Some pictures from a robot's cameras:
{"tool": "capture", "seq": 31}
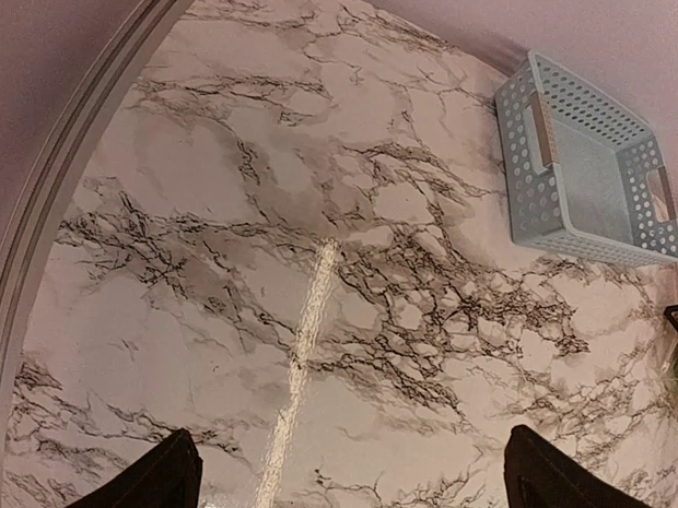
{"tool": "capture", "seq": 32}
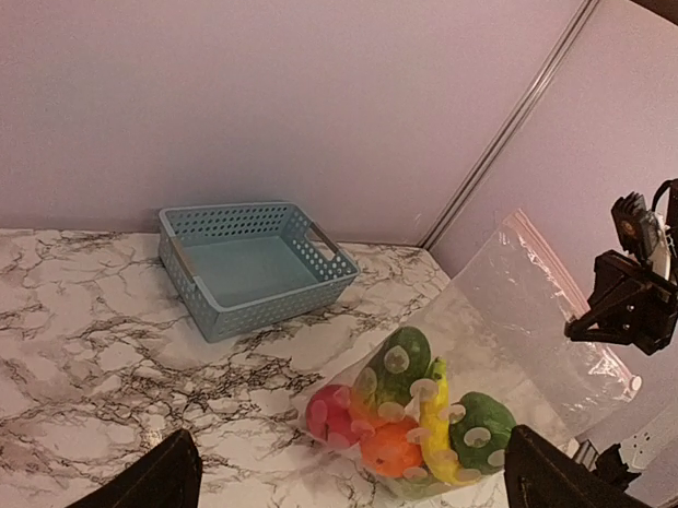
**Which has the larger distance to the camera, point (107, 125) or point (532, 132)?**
point (532, 132)

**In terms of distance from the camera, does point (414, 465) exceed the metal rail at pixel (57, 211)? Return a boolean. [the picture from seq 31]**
true

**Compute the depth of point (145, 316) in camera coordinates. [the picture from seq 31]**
approximately 240 mm

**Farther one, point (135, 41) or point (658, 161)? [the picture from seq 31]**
point (658, 161)

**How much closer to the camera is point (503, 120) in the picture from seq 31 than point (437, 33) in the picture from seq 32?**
237 mm

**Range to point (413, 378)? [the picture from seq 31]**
approximately 289 mm

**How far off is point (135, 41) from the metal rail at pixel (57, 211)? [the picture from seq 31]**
approximately 184 mm

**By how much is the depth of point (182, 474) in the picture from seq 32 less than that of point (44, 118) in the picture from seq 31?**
154 mm

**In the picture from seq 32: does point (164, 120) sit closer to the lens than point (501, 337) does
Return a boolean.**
false

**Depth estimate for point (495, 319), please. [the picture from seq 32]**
approximately 308 mm

